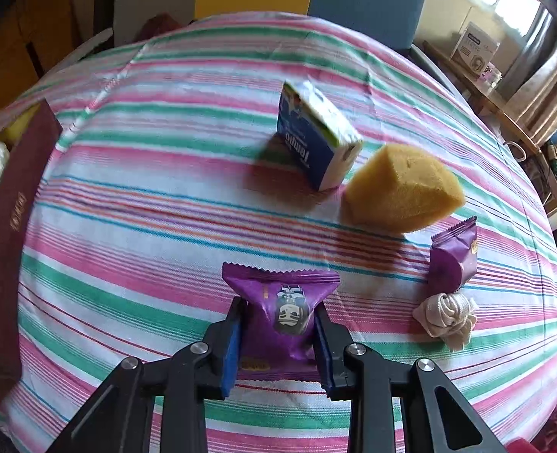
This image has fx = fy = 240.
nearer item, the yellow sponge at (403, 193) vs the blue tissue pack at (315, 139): yellow sponge
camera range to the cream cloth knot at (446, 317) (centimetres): 11
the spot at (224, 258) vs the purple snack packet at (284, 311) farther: spot at (224, 258)
